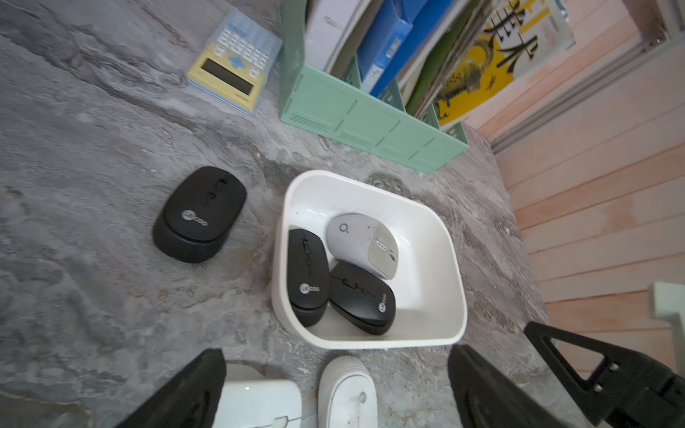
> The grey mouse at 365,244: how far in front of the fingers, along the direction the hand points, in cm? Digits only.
18.2
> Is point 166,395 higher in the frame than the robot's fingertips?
no
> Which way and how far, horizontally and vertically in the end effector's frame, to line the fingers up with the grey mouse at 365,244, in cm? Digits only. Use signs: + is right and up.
[3.5, -6.8]
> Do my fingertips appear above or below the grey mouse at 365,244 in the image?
below
